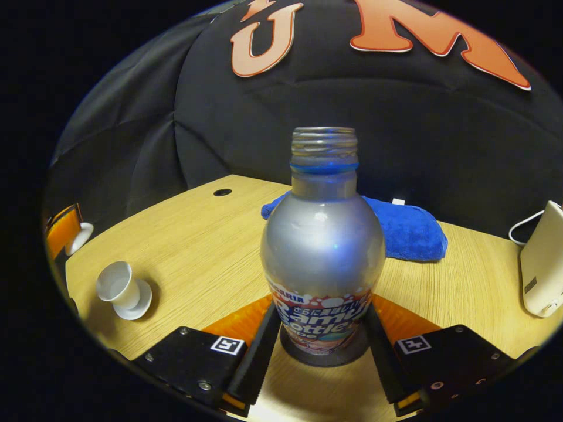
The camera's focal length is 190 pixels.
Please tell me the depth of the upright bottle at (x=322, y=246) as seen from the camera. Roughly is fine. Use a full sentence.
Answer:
In camera coordinates, the upright bottle at (x=322, y=246) has a depth of 3 in.
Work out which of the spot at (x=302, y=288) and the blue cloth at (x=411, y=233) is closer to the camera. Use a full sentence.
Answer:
Between the spot at (x=302, y=288) and the blue cloth at (x=411, y=233), the lens is nearest to the spot at (x=302, y=288).
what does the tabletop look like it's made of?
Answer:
light wood or wood laminate
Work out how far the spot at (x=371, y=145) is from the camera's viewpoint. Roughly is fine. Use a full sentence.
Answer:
The camera sees the spot at (x=371, y=145) at a depth of 11 in.
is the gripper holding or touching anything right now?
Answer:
It has a silver bottle with a colorful label between its fingers.
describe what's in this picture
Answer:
A wrist or gripper camera view of a silver bottle between two black and orange gripper fingers on a light wood table, with a blue cloth behind it, a small white cup-like object on the left, a white device on the right, and a black padded backdrop with big orange letters.
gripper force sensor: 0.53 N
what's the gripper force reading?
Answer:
0.53 N
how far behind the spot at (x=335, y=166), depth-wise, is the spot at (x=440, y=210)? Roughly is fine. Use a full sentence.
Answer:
The depth of the spot at (x=440, y=210) exceeds that of the spot at (x=335, y=166) by 7 in.
